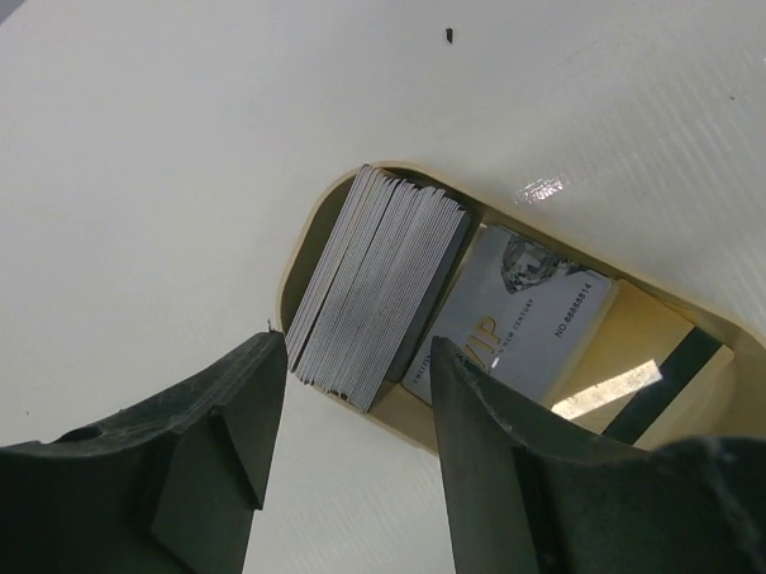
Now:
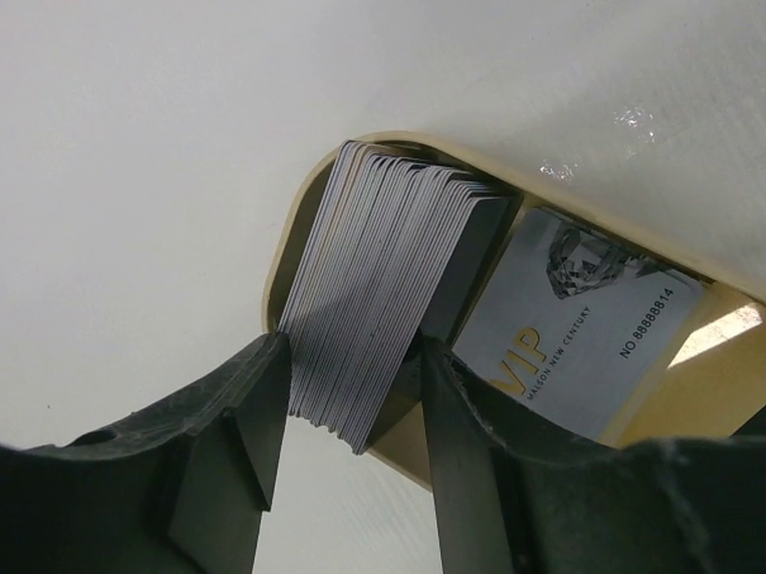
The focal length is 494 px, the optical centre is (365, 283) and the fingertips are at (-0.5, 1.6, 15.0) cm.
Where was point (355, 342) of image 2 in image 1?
[362, 326]
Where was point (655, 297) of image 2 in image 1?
[579, 290]
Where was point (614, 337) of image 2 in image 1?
[551, 322]
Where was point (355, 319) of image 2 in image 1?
[363, 308]
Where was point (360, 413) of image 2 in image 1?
[365, 384]
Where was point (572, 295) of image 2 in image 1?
[520, 291]
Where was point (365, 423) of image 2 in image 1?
[370, 392]
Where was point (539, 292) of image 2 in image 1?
[495, 288]
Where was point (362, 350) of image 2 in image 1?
[368, 333]
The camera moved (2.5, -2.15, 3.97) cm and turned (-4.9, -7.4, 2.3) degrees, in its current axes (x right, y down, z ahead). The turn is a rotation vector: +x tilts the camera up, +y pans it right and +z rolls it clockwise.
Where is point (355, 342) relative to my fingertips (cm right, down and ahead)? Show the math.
Same point in image 1: (362, 326)
Lens distortion: small
Without the rotation = (362, 326) rotated by (4.9, 7.4, -2.3) degrees = (427, 283)
Parallax in x = 427 − 355 = 72 px
Pixels from centre = 427 − 365 = 62 px
Depth = (focal length × move right − pixels from centre × move ahead) ÷ parallax = (494 × 2.5 − 62 × 3.97) ÷ 72 = (1235 − 246.14) ÷ 72 = 988.86 ÷ 72 = 13.7 cm
Right of the camera = (x − centre x) × depth ÷ focal length = (355 − 365) × 13.7 ÷ 494 = -0.3 cm
Down from the camera = (y − centre y) × depth ÷ focal length = (342 − 283) × 13.7 ÷ 494 = 1.6 cm
Offset = (right, down, depth) − fingertips = (-0.3, 1.6, 13.7) − (-0.5, 1.6, 15.0) = (0.2, 0.0, -1.3) cm
Between the fingers? yes
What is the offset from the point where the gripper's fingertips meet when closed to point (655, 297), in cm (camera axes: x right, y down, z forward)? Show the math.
Same point in image 1: (579, 290)
Lens distortion: small
Without the rotation = (579, 290) rotated by (4.9, 7.4, -2.3) degrees = (660, 236)
Parallax in y = 236 − 297 = -61 px
Pixels from centre = 236 − 283 = -47 px
Depth = (focal length × move down − pixels from centre × move ahead) ÷ parallax = (494 × (-2.15) − (-47) × 3.97) ÷ (-61) = (-1062.1 − (-186.59)) ÷ (-61) = -875.51 ÷ (-61) = 14.4 cm
Right of the camera ≈ 8.7 cm
Down from the camera ≈ 0.4 cm
Offset = (right, down, depth) − fingertips = (8.7, 0.4, 14.4) − (-0.5, 1.6, 15.0) = (9.2, -1.2, -0.6) cm
Between the fingers? no
